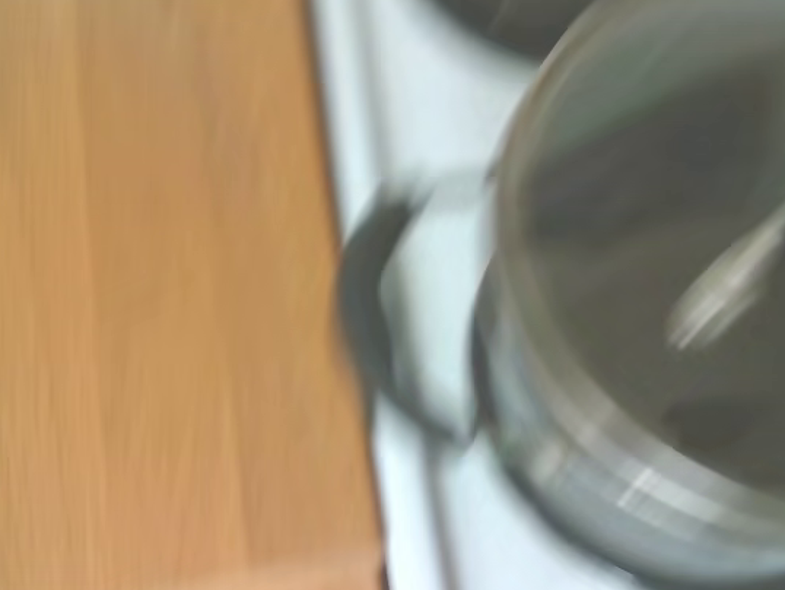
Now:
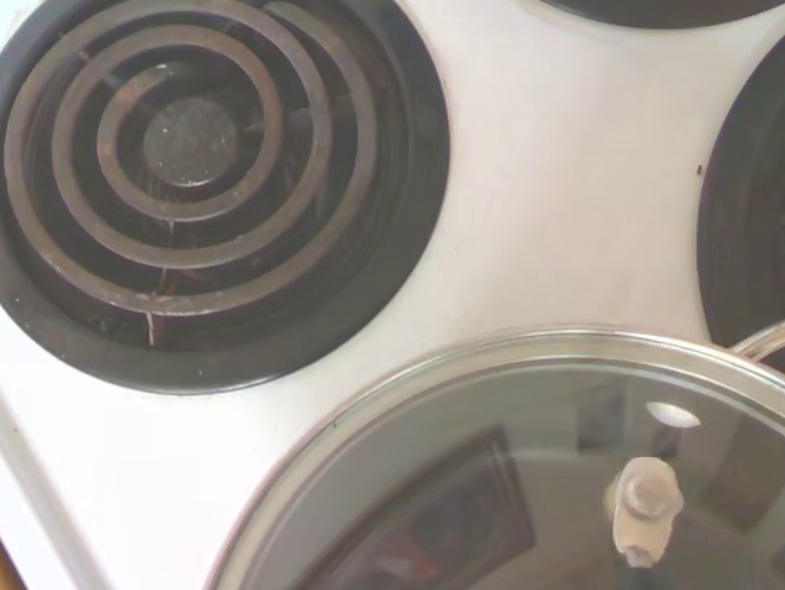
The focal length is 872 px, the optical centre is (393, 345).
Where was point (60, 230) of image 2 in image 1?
out of view
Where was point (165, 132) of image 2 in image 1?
out of view
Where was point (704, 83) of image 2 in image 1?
out of view
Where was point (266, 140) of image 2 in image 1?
out of view
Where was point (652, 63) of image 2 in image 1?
out of view
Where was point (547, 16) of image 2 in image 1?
out of view
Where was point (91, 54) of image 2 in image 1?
out of view
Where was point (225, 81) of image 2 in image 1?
out of view
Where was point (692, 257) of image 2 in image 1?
out of view
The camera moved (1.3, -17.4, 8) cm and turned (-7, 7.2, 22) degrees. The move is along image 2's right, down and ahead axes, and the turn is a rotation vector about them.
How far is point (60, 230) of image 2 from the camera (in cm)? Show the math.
In image 1: out of view, so can't triangulate
Depth ~ 33.0 cm
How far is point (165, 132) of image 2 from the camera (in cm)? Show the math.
In image 1: out of view, so can't triangulate
Depth ~ 33.8 cm
